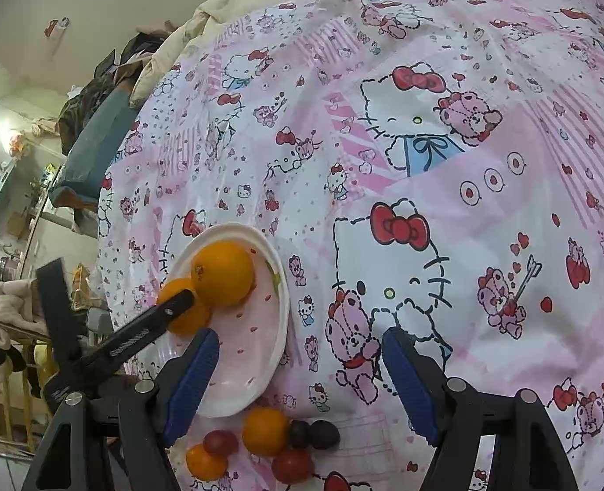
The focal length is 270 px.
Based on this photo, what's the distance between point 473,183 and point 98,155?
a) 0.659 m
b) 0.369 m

a)

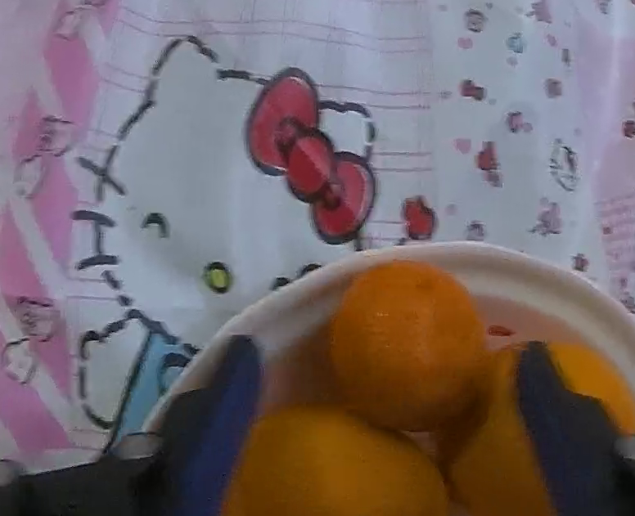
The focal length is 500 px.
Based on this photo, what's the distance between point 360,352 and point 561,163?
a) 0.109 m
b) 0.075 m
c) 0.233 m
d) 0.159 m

a)

